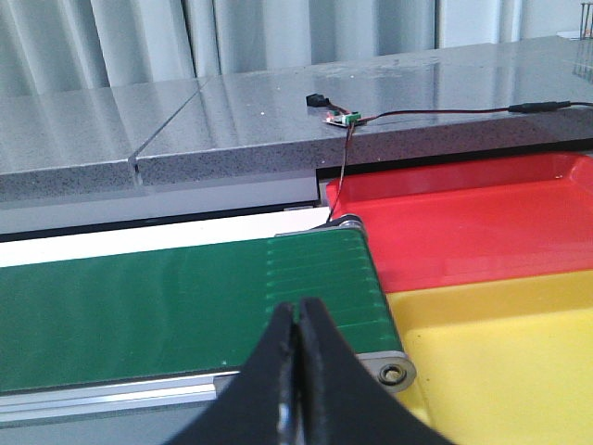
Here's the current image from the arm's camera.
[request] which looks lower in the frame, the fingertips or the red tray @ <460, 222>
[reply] The fingertips are lower in the frame.
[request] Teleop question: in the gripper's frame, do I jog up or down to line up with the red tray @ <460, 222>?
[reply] In the tool frame, the vertical direction toward the red tray @ <460, 222> is down.
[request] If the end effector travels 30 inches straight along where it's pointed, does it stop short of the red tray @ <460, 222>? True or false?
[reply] False
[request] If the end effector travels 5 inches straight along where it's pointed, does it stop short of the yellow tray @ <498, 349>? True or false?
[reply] True
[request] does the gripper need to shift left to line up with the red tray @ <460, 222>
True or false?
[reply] False
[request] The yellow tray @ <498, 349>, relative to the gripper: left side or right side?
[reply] In this image, the yellow tray @ <498, 349> sits on the gripper's right.
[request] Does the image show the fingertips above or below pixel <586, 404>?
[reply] In the image, the fingertips are above pixel <586, 404>.
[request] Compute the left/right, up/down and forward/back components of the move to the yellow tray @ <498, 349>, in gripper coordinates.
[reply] The fingertips will meet the yellow tray @ <498, 349> after a gripper-frame move of 5.8 inches to the right, 5.7 inches down and 7.4 inches forward.
